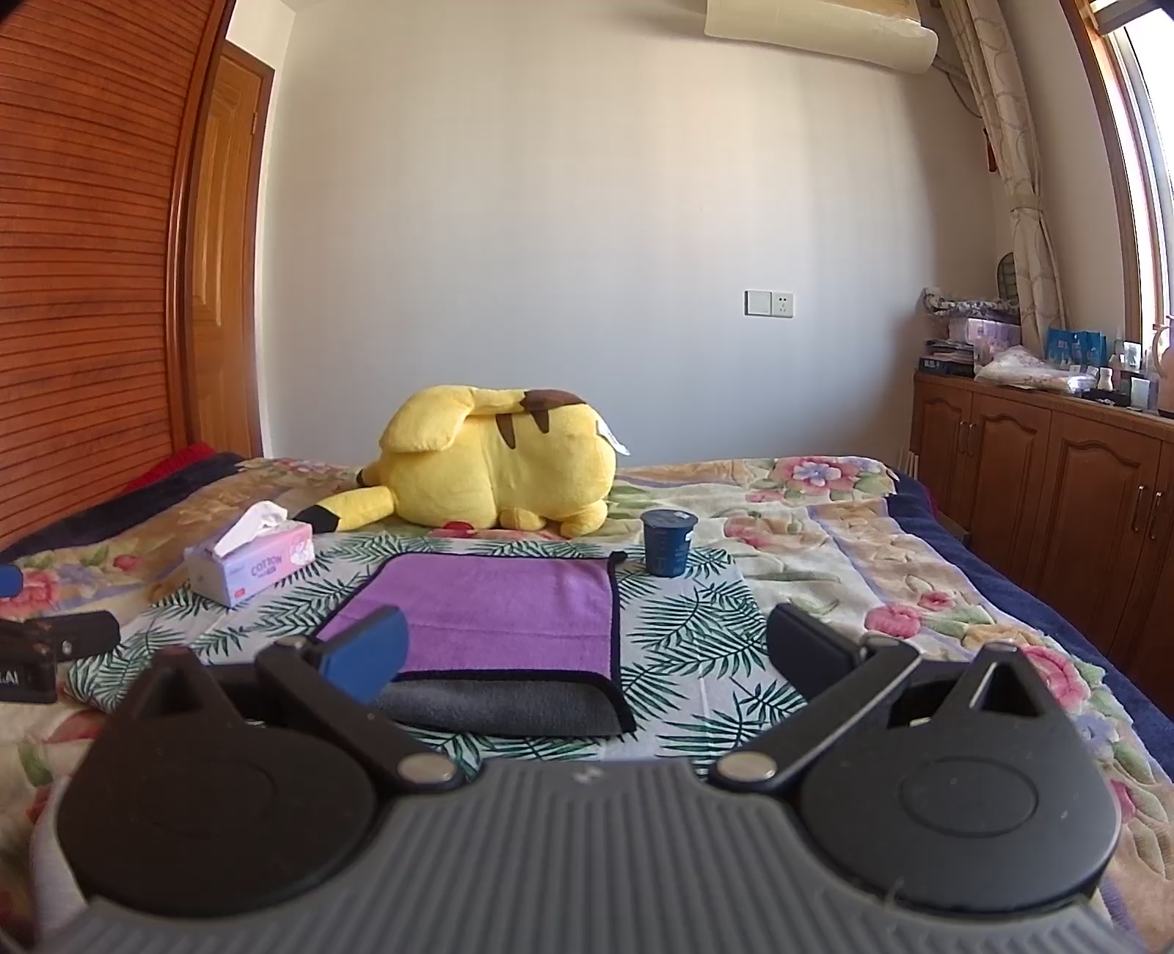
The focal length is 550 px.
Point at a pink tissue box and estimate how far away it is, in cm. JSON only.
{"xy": [230, 577], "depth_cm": 48.9}
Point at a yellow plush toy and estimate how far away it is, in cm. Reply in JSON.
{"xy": [483, 459], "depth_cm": 82.5}
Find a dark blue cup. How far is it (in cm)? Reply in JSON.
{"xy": [666, 528], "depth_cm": 61.2}
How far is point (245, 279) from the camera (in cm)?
167.4
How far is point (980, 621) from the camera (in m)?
0.50
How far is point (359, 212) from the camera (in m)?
1.70
